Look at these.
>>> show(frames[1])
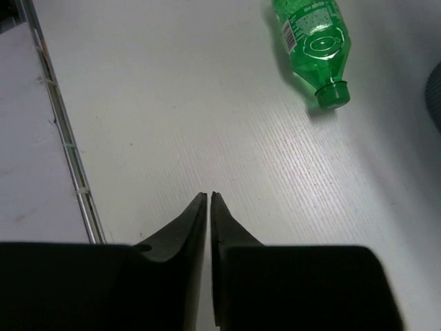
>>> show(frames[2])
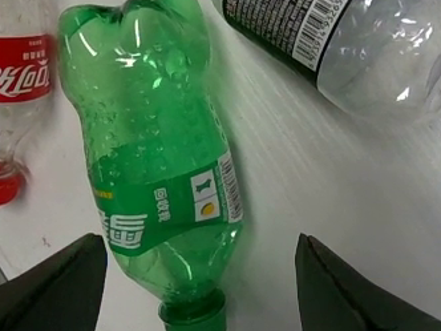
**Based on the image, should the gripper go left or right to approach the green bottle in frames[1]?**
right

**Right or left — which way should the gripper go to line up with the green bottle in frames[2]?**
left

